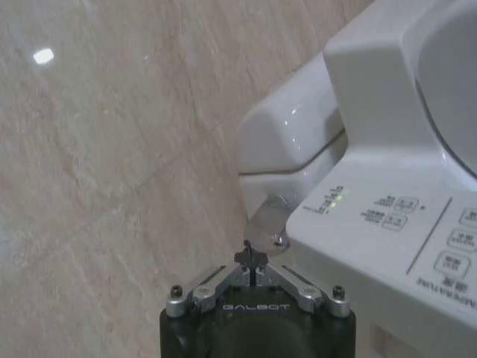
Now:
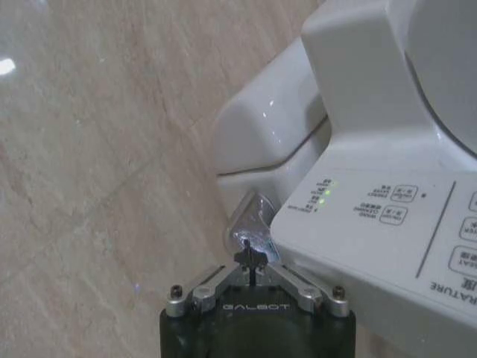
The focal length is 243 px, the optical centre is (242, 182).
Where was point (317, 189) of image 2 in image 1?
[330, 194]
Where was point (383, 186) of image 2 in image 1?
[388, 197]
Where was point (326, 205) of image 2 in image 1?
[336, 209]
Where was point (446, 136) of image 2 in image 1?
[450, 157]
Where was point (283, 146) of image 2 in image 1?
[302, 153]
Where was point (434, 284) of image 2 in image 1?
[420, 280]
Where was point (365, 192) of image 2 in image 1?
[372, 201]
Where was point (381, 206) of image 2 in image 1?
[384, 214]
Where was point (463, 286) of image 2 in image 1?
[443, 282]
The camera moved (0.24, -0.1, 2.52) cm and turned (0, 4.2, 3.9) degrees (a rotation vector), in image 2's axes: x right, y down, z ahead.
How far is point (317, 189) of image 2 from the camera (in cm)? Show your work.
In image 1: (330, 194)
Lens distortion: small
With the camera's turn undone = (330, 194) rotated by (0, -4.2, -3.9) degrees = (311, 188)
Shift in x = 311 - 317 = -6 px, too small to triangulate
Depth by eye ~ 17.6 cm
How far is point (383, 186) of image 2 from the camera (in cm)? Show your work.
In image 1: (388, 197)
Lens distortion: small
With the camera's turn undone = (388, 197) rotated by (0, -4.2, -3.9) degrees = (365, 187)
Shift in x = 365 - 383 = -18 px
Pixels from centre = 365 - 242 = 123 px
Depth = (focal length * move right - pixels from centre * move ahead) / shift = (243 * 0.24 - 123 * 2.52) / (-18) = (58.32 - 309.96) / (-18) = -251.64 / (-18) = 14.0 cm
